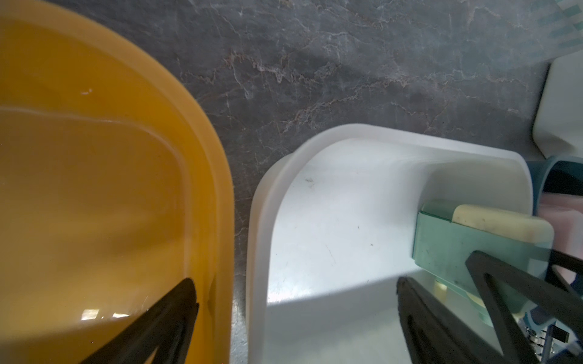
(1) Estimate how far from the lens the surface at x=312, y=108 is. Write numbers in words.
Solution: fifteen centimetres
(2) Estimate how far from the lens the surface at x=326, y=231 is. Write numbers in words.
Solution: sixteen centimetres
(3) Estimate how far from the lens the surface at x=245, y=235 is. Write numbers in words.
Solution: fourteen centimetres
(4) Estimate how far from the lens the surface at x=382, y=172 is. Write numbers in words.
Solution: eighteen centimetres
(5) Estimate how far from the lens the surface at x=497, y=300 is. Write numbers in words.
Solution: fourteen centimetres
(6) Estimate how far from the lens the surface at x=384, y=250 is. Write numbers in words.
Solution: nineteen centimetres
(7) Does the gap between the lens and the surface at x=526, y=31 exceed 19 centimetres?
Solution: yes
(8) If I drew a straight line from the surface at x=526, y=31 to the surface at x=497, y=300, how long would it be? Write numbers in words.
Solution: thirty-six centimetres
